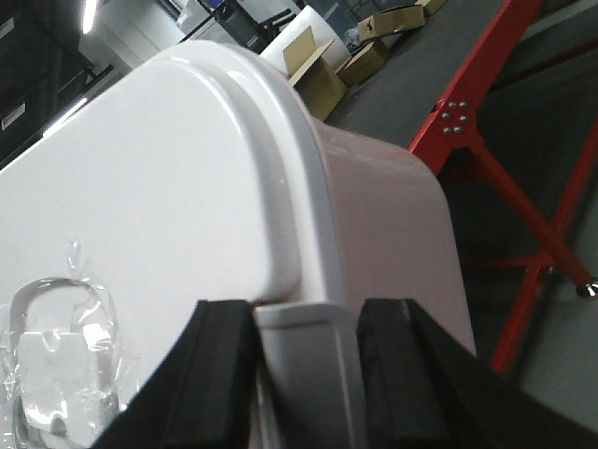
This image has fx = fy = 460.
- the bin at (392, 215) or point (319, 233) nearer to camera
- The nearer one is point (319, 233).
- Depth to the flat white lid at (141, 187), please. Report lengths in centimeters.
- The flat white lid at (141, 187) sits about 15.5 centimeters away.
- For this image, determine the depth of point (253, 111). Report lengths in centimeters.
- Estimated at 14.2 centimeters.
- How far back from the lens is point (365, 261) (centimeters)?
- 14.0 centimeters or so.
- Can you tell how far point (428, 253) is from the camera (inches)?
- About 8.1 inches from the camera.
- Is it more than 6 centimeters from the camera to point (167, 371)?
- yes
